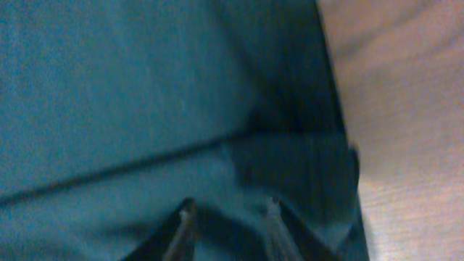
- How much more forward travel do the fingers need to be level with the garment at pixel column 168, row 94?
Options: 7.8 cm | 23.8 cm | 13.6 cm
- 7.8 cm
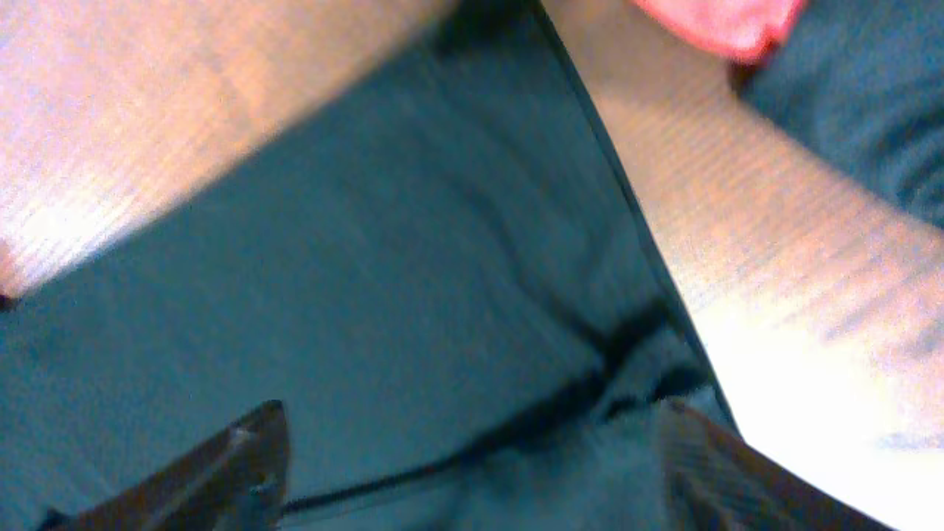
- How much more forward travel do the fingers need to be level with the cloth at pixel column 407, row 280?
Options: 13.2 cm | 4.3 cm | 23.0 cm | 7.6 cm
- 13.2 cm
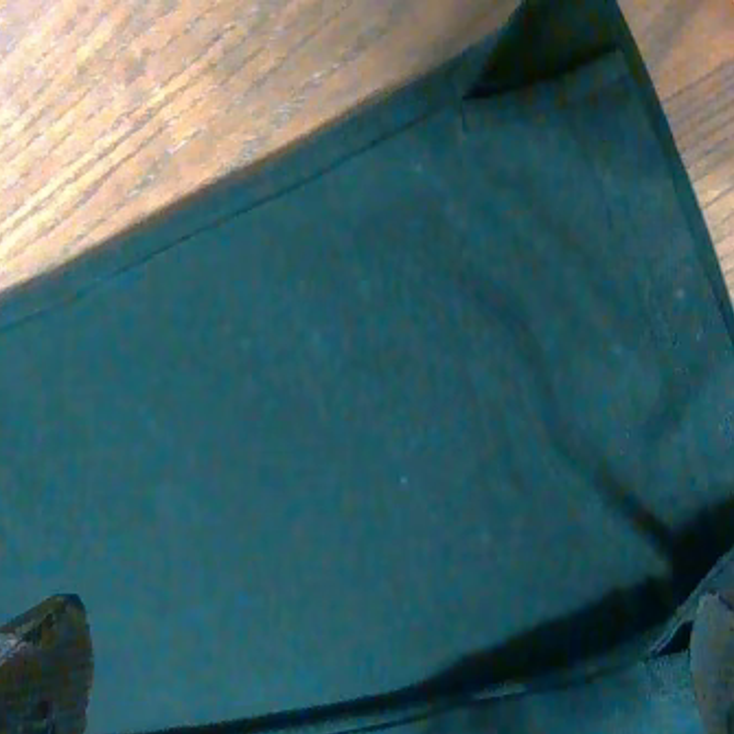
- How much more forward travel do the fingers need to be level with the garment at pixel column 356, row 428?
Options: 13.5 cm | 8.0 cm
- 13.5 cm
